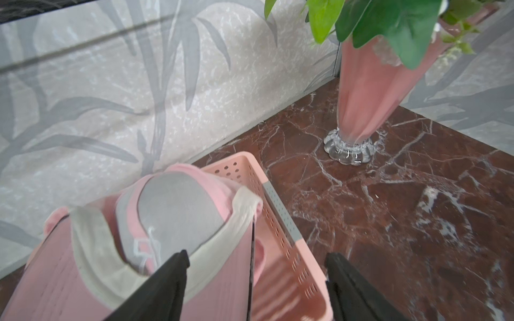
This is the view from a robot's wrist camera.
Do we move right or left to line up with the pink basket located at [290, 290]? Right for the pink basket located at [290, 290].
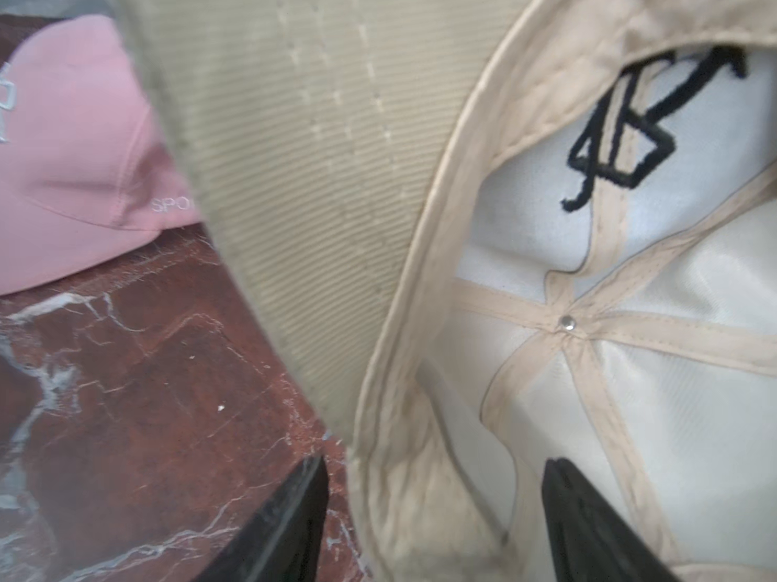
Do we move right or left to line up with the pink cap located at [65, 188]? Left for the pink cap located at [65, 188].
